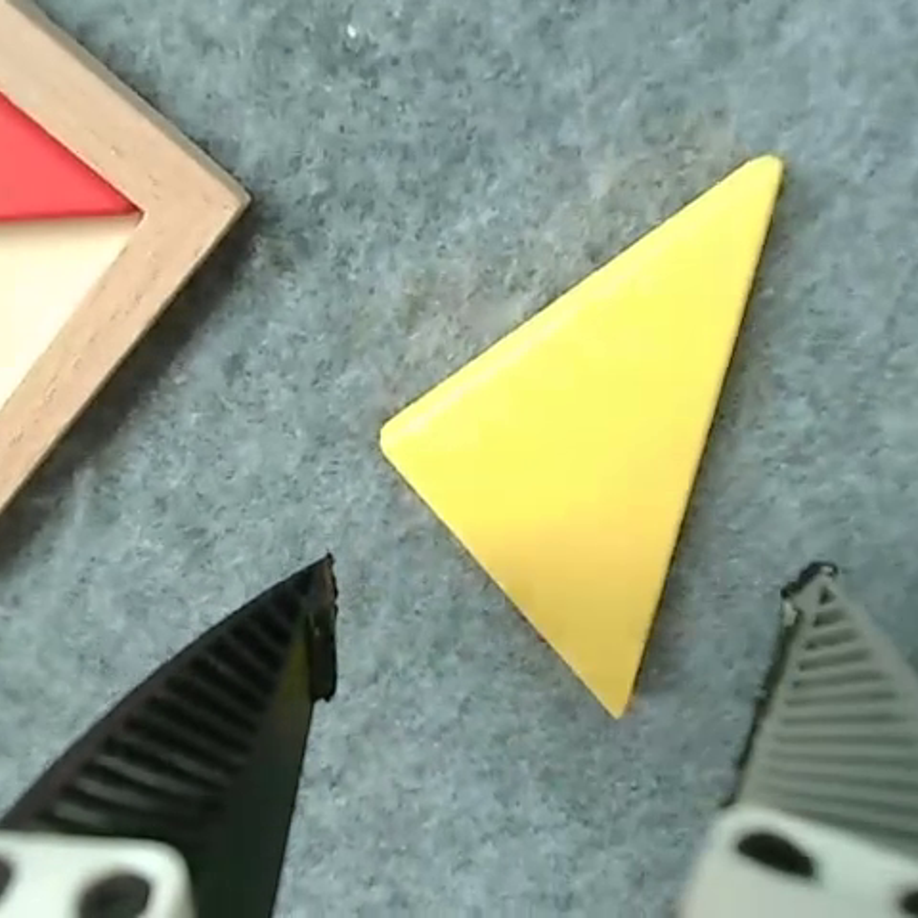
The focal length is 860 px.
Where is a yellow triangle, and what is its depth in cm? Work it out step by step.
Position in the image: (555, 454)
Edge pixels: (462, 369), (704, 439)
Apparent size = sqrt((704 - 462)**2 + (439 - 369)**2) = 252 px
True size ~ 3.8 cm
Distance = focal length * true size / apparent size = 860 * 3.8 / 252 = 13.0 cm
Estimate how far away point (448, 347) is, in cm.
13.3
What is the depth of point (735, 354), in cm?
13.3
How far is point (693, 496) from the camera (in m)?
0.142
